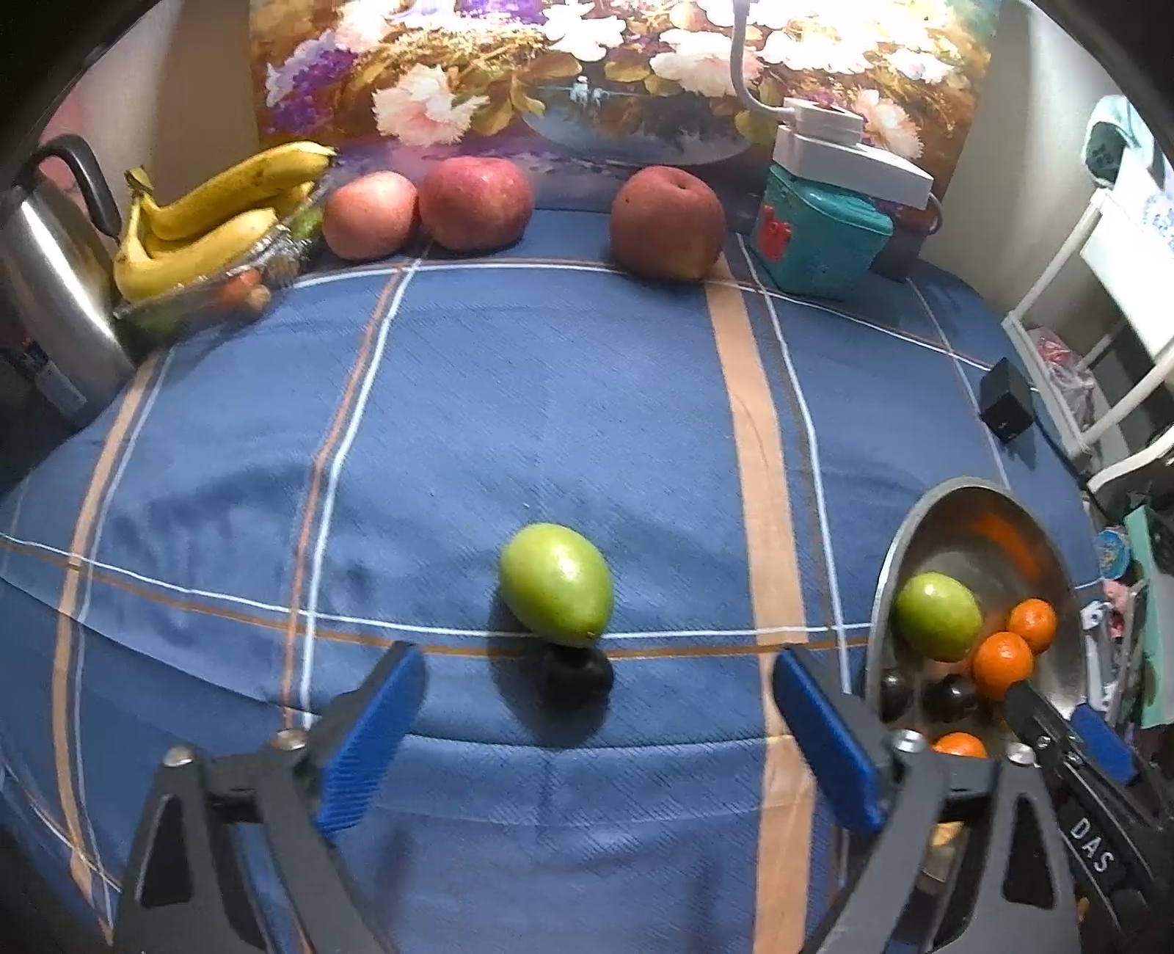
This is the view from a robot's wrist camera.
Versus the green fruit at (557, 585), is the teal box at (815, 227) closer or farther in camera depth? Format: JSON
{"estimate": "farther"}
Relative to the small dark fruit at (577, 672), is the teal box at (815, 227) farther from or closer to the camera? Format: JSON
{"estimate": "farther"}
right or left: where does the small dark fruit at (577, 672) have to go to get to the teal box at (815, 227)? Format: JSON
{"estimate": "right"}
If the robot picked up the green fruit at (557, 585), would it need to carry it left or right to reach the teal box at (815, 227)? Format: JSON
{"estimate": "right"}
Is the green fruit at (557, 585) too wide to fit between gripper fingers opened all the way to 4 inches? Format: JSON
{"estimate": false}
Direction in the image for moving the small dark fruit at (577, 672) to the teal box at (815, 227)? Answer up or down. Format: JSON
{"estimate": "up"}
